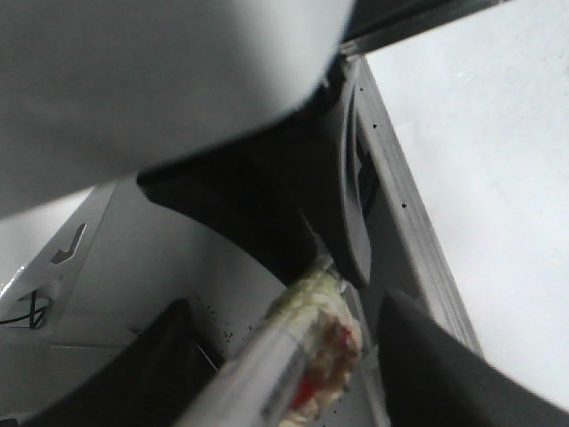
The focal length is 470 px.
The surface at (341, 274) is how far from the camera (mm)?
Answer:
roughly 157 millimetres
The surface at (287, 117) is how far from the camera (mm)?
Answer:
roughly 117 millimetres
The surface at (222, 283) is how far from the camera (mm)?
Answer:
roughly 1181 millimetres
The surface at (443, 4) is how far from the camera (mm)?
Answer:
roughly 108 millimetres
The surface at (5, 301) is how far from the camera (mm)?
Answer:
roughly 448 millimetres
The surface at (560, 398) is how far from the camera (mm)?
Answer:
roughly 224 millimetres
